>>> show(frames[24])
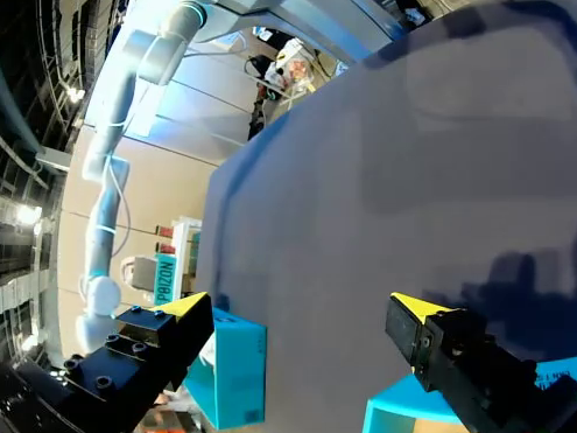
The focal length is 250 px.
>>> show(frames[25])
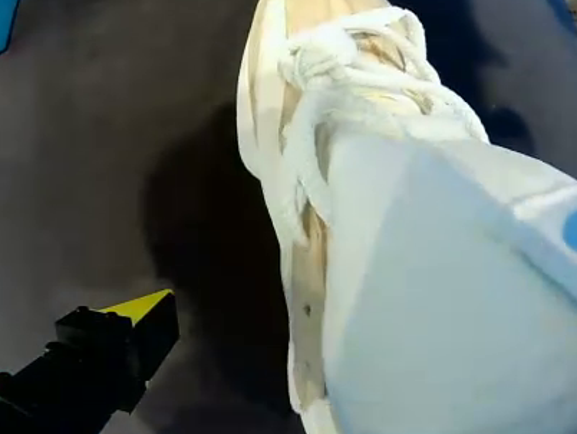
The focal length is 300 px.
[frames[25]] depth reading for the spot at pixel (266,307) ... 0.2 m
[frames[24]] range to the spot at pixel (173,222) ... 2.1 m
